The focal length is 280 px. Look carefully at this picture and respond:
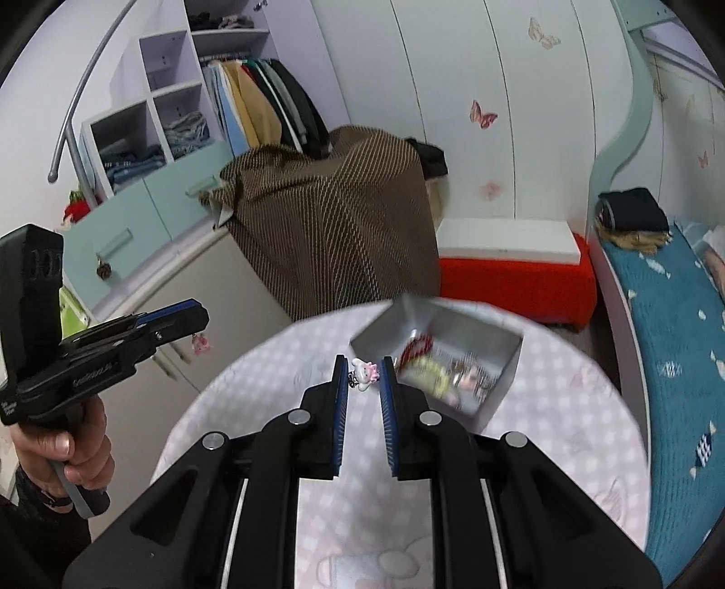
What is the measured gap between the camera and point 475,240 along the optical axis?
107.1 centimetres

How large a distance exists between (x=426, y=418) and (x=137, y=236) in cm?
92.8

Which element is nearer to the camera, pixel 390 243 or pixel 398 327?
pixel 398 327

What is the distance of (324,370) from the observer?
0.339 meters

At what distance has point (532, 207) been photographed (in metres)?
1.073

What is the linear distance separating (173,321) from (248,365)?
0.251m

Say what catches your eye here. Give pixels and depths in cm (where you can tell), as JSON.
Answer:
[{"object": "red bench", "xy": [517, 277], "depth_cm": 96.4}, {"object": "grey open box", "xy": [508, 358]}, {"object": "blue cover", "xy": [671, 354]}, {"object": "table", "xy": [567, 431], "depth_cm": 18.6}, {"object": "brown striped cloth", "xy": [335, 218], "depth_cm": 64.8}]

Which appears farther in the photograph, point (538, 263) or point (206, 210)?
point (538, 263)

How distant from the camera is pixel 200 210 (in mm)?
821

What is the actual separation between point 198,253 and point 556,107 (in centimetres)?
144.4

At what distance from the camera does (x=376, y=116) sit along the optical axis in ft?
3.647

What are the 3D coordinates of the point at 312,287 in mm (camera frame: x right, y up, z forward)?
(-154, 25, 873)

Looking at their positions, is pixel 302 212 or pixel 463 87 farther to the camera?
pixel 463 87

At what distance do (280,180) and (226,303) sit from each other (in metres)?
0.446

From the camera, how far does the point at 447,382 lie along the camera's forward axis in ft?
0.899

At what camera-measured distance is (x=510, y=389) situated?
9.70 inches

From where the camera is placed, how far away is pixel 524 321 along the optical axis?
307mm

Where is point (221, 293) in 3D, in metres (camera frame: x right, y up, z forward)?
(-0.464, 0.005, 0.847)
